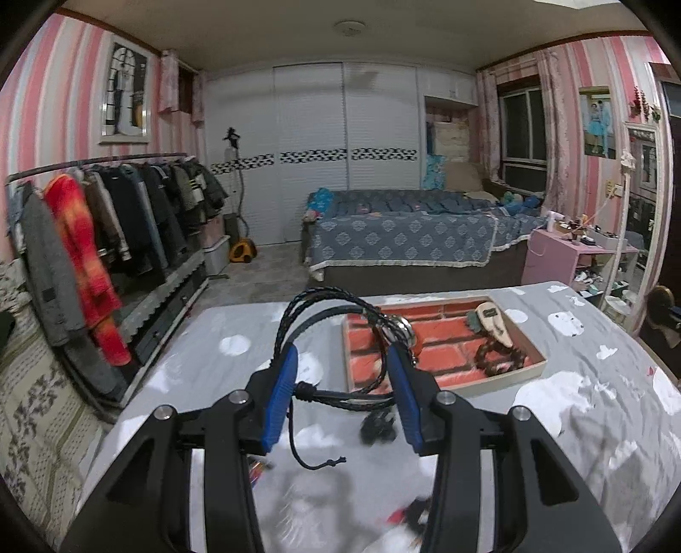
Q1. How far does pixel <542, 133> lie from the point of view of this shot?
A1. Around 1985 mm

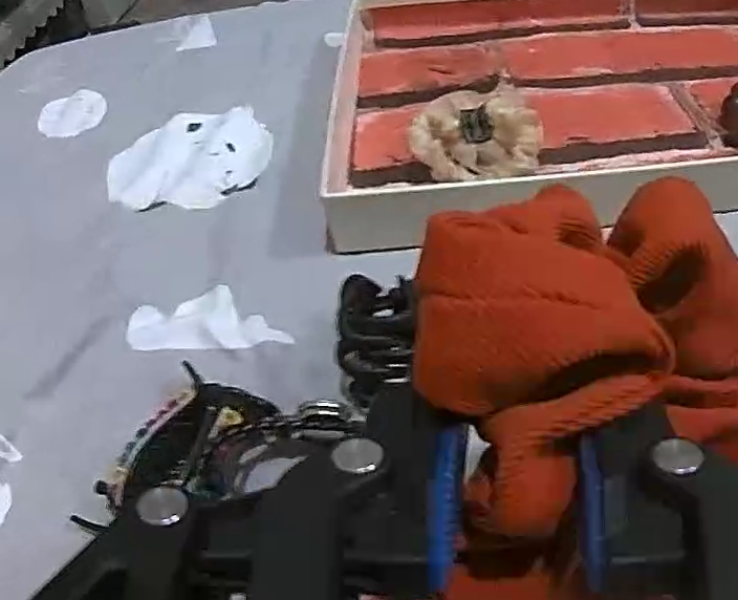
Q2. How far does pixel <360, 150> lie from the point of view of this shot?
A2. Around 354 mm

